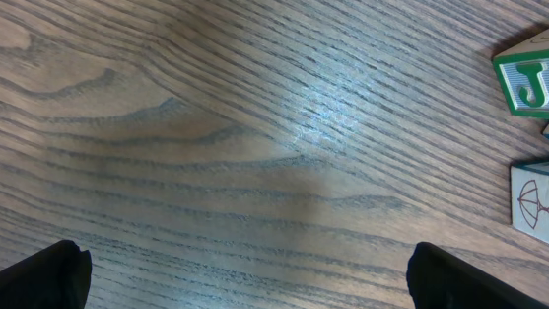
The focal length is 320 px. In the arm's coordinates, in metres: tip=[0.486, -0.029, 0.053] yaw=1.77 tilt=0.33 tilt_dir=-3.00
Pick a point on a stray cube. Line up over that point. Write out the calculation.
Stray cube: pixel (522, 63)
Where the gripper would land: (233, 202)
Gap right in the image ≈ 0.115 m
Gap up in the image ≈ 0.064 m
Image right, in the arm's axes = (cos(yaw), sin(yaw)) = (cos(1.77), sin(1.77)) = (-0.198, 0.980)
Image up, in the arm's axes = (-sin(yaw), cos(yaw)) = (-0.980, -0.198)
Move = gap right × image right + gap up × image up = 0.115 × (-0.198, 0.980) + 0.064 × (-0.980, -0.198) = (-0.085, 0.100) m
Goal = tip + move = (0.486, -0.029) + (-0.085, 0.100) = (0.401, 0.071) m
Length of the move = √((-0.085)² + 0.100²) = 0.131 m
Lined up before moving (within 0.02 m)? 0.131 ≥ 0.02, so no
